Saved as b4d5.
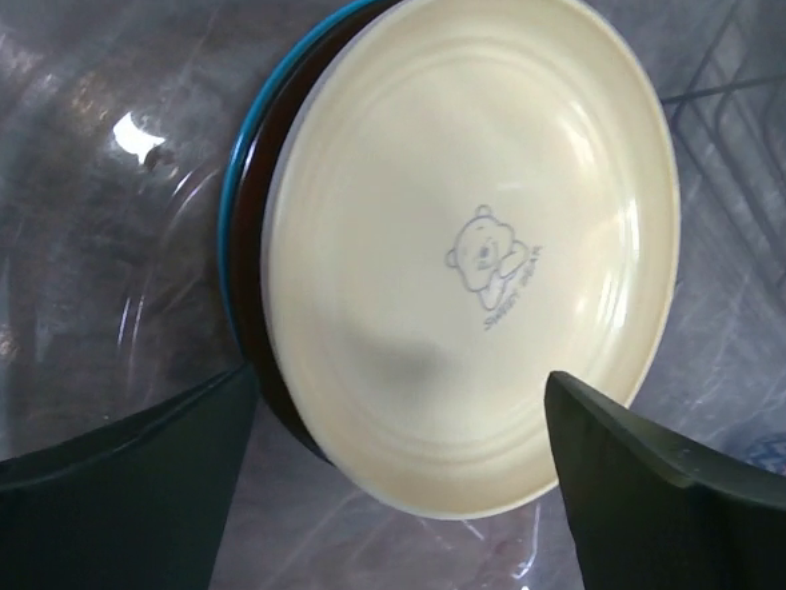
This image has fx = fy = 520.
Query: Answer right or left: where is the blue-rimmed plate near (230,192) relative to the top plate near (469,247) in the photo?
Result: left
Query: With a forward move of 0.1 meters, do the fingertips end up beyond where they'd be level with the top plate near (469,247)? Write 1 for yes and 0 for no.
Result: 1
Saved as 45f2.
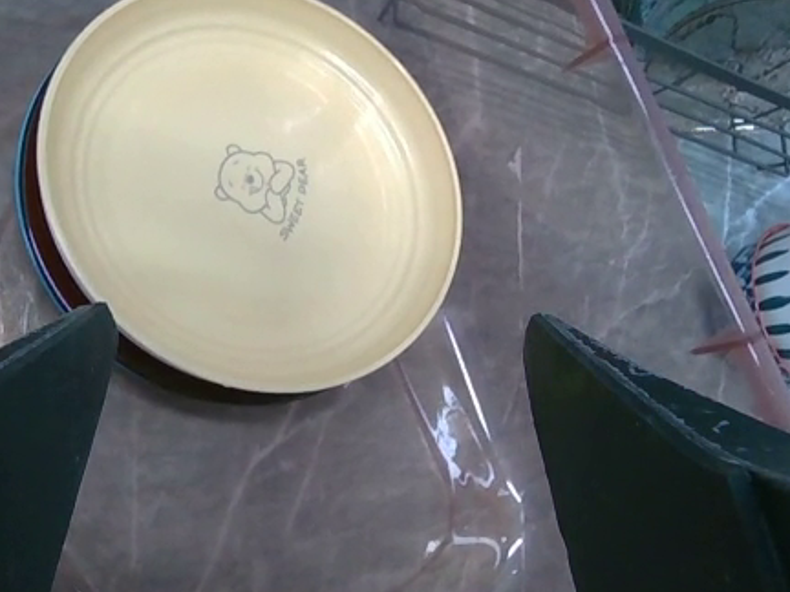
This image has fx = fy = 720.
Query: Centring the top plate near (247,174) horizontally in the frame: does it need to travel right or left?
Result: right
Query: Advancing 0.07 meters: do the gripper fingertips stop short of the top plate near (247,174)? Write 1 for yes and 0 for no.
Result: 1
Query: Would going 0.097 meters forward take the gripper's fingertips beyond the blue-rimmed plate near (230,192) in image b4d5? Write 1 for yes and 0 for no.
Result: 1
